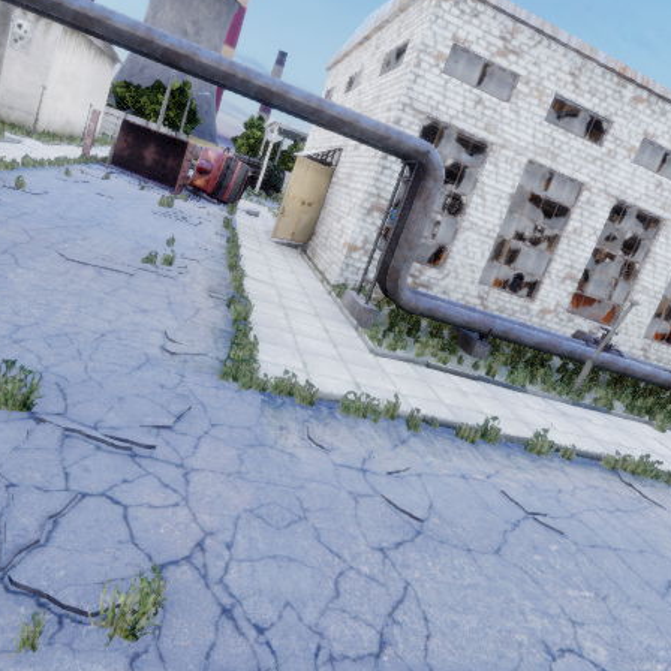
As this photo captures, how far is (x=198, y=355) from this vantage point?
813cm

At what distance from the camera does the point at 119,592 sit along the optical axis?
11.6 ft

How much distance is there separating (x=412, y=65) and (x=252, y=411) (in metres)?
13.8

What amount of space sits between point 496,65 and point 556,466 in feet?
46.1

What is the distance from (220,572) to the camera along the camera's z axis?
4.33 meters

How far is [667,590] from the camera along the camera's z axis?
6457 millimetres

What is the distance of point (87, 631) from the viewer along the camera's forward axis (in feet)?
11.5

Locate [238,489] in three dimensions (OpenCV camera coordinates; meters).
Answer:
(-1.03, 1.60, 5.39)

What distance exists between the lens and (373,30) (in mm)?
21114

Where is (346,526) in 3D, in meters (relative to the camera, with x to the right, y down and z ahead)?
(0.13, 2.01, 5.44)

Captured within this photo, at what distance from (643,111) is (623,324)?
29.5 ft

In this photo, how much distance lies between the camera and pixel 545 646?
4854 millimetres

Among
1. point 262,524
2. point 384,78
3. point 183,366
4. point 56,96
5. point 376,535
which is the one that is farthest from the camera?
point 56,96

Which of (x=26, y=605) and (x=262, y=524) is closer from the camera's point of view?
(x=26, y=605)

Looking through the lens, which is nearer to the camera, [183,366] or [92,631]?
[92,631]

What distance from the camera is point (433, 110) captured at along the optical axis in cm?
1609

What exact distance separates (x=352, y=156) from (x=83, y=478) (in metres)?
17.9

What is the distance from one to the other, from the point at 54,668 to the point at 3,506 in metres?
1.52

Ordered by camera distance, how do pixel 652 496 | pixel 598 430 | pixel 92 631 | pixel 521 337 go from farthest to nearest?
pixel 521 337 > pixel 598 430 > pixel 652 496 > pixel 92 631

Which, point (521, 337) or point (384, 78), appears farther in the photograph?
point (384, 78)

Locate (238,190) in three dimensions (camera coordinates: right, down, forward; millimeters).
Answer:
(-6577, -10001, 31940)

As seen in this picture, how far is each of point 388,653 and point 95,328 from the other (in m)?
6.15

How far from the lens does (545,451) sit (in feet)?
29.9
